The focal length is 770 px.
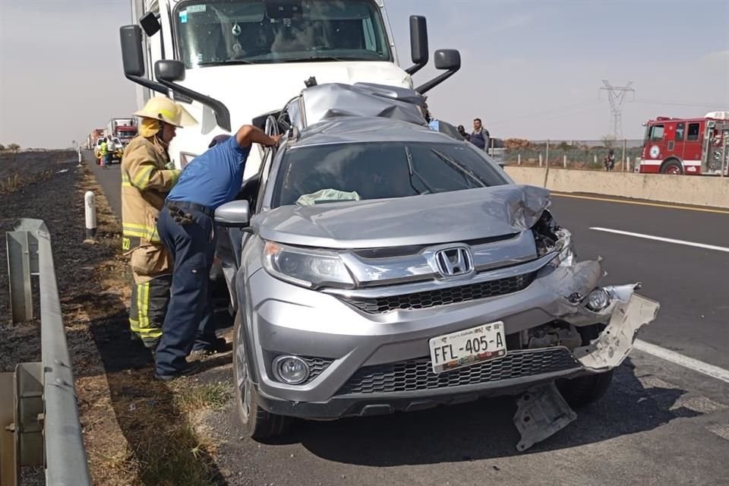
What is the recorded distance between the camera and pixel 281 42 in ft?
26.3

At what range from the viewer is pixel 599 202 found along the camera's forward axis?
58.1 feet

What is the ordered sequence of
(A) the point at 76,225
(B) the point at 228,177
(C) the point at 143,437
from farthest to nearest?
(A) the point at 76,225 → (B) the point at 228,177 → (C) the point at 143,437

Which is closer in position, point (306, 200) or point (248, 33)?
point (306, 200)

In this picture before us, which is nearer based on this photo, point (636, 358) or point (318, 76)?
point (636, 358)

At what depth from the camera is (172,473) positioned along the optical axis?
361 centimetres

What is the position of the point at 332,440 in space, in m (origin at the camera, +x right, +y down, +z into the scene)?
(-0.17, 1.07, 4.15)

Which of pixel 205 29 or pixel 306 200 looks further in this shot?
pixel 205 29

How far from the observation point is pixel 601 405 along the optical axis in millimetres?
4414

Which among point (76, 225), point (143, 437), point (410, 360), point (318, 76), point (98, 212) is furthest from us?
point (98, 212)

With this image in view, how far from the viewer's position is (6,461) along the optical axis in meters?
2.91

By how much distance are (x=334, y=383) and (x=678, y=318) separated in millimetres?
3978

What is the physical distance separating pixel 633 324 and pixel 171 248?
10.3ft

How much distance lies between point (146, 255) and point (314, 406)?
2.99 m

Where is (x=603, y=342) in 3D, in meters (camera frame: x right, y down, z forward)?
(1.20, 0.50, 3.86)

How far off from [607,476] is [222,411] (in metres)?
2.24

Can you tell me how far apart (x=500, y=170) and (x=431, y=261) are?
1753 millimetres

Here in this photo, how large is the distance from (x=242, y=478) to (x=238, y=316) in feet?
2.82

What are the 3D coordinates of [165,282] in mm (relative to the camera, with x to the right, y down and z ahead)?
(-1583, 312, 6121)

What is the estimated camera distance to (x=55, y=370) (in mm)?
2480

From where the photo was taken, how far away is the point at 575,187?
72.8 feet

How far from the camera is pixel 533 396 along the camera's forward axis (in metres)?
4.07

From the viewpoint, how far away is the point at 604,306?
384 centimetres
